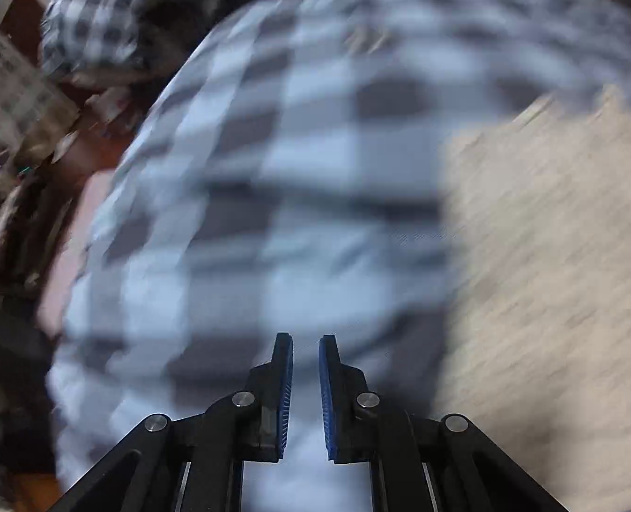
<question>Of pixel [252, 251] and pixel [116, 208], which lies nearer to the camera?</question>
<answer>pixel [252, 251]</answer>
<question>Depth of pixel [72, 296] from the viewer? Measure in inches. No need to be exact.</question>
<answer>10</answer>
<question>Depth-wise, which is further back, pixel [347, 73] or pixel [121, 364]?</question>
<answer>pixel [347, 73]</answer>
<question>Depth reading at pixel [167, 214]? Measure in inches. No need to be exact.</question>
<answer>10</answer>
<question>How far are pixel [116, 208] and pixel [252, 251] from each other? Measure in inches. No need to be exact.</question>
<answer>9</answer>
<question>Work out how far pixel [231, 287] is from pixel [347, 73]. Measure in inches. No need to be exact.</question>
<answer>10</answer>
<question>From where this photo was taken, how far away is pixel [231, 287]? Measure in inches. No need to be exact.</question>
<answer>8</answer>
